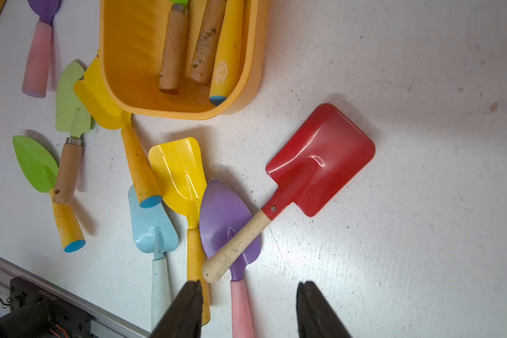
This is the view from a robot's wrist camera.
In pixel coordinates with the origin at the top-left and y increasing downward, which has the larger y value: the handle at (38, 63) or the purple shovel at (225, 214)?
The purple shovel.
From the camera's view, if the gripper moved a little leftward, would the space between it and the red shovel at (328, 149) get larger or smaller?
Larger.
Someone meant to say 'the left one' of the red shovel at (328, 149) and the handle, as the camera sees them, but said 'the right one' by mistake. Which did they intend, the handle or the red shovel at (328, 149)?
The handle.
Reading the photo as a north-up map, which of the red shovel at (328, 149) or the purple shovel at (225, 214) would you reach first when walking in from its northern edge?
The red shovel.
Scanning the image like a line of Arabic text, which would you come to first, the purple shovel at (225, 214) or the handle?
The purple shovel.
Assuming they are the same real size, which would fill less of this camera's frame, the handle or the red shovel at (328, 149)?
The handle.
